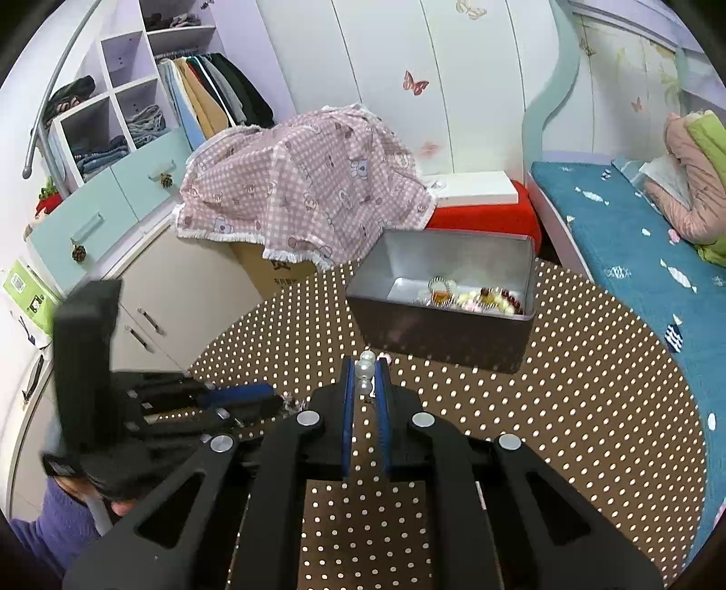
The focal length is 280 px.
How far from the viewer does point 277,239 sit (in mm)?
753

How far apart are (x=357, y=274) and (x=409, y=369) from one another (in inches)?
3.59

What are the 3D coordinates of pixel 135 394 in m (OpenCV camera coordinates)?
(-0.156, 0.067, 0.136)

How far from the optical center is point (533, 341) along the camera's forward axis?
21.1 centimetres

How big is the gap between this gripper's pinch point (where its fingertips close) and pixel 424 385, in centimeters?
10.4

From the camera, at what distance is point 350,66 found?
3.290ft

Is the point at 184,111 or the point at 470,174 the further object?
the point at 470,174

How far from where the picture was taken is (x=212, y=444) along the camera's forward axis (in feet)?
0.205

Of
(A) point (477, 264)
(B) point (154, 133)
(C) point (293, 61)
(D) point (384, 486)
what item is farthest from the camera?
(C) point (293, 61)

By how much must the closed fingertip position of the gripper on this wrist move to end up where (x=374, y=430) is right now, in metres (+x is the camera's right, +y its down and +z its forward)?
(0.008, 0.067, 0.068)

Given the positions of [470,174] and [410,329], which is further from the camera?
[470,174]

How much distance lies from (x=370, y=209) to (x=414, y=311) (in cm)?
96.3

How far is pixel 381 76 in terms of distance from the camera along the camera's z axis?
1.024 meters

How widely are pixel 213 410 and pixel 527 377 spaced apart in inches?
9.07

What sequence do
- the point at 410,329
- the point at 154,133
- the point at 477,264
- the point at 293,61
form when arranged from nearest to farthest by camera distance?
the point at 410,329, the point at 477,264, the point at 154,133, the point at 293,61

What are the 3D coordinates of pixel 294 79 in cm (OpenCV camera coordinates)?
(-34.6, -109.7, 107.7)

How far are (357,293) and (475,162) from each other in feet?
4.361

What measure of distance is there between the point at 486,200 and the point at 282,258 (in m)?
0.859

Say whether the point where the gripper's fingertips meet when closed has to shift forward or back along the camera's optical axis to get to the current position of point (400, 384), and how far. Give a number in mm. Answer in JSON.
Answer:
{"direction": "forward", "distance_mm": 94}

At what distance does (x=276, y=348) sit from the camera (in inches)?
11.43

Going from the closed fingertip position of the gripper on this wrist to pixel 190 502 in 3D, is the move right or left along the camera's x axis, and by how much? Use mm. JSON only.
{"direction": "left", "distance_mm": 45}

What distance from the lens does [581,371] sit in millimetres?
173

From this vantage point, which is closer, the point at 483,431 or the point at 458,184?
the point at 483,431

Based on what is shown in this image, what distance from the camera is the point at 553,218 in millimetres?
870

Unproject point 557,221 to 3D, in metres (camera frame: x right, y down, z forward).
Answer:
(0.719, -0.273, 0.826)

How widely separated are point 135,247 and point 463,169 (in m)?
1.470

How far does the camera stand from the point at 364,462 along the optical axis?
18.0 cm
